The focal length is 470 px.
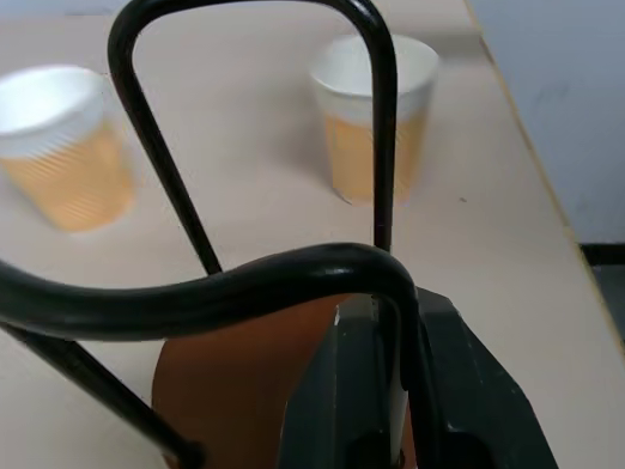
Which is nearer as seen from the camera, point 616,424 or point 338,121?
point 616,424

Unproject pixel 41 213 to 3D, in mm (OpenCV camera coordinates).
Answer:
(-181, -14, 322)

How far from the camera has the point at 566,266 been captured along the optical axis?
246mm

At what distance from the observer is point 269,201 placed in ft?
0.996

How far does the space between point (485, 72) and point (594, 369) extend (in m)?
0.267

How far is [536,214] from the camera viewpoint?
0.897 feet

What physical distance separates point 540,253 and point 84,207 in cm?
27.0

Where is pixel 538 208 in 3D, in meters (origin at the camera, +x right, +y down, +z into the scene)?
(0.135, -0.015, 0.276)

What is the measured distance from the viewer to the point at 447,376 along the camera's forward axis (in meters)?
0.066

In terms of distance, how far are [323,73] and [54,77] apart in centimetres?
15.9

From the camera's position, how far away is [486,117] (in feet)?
1.126

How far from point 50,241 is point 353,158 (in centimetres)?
19.6

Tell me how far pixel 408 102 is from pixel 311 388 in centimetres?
20.8

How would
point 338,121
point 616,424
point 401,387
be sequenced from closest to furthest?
1. point 401,387
2. point 616,424
3. point 338,121

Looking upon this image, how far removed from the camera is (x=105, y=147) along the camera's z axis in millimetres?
287

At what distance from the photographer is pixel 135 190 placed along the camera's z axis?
327mm

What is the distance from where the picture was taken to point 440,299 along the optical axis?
0.271ft

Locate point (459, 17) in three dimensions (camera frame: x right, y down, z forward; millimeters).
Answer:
(145, -215, 462)

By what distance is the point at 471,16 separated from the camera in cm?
46.1

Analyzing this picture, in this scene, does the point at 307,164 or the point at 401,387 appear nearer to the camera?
the point at 401,387

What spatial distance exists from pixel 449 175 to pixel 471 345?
0.816 feet

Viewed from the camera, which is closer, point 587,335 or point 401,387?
point 401,387

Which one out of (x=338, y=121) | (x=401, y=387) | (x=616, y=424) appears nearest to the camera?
(x=401, y=387)
